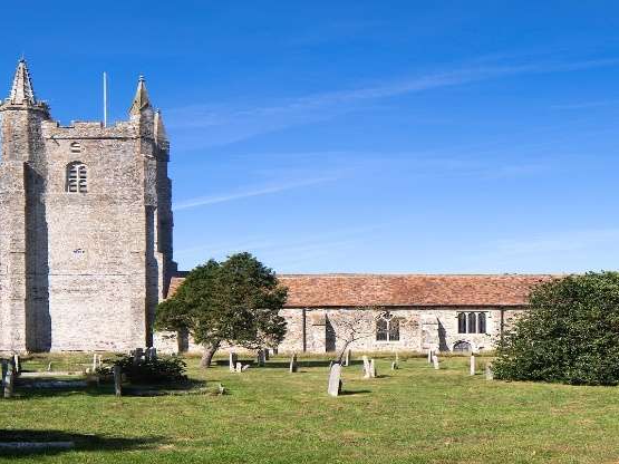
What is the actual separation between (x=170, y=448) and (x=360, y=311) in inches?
1753

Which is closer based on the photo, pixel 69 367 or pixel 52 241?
pixel 69 367

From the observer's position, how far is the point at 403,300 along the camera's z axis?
60431 millimetres

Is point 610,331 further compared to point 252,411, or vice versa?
point 610,331

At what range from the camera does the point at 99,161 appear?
63548mm

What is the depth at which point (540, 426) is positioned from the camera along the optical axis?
1854cm

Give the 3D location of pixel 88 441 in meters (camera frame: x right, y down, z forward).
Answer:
(-3.59, 3.42, 16.74)

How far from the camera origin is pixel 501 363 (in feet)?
111

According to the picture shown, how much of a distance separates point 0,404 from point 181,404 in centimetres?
424

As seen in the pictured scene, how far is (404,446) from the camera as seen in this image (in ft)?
52.2

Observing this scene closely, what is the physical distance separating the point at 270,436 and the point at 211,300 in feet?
87.3

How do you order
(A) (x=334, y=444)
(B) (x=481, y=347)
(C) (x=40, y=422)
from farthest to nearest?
(B) (x=481, y=347) → (C) (x=40, y=422) → (A) (x=334, y=444)

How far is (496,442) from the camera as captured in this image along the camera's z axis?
16267mm

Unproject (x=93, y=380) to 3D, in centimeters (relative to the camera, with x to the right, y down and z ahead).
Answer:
(-664, 459, 3157)

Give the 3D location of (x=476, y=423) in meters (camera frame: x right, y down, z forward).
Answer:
(3.22, 3.68, 19.15)

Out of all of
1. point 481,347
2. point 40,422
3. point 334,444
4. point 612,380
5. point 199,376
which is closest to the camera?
point 334,444

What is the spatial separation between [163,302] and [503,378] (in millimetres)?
18781

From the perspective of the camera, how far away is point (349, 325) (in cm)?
5993

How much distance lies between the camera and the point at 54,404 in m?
24.1

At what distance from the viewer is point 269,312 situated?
44670mm

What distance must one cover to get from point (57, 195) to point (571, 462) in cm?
5329

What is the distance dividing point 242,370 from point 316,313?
2081 cm

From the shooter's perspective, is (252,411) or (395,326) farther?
(395,326)
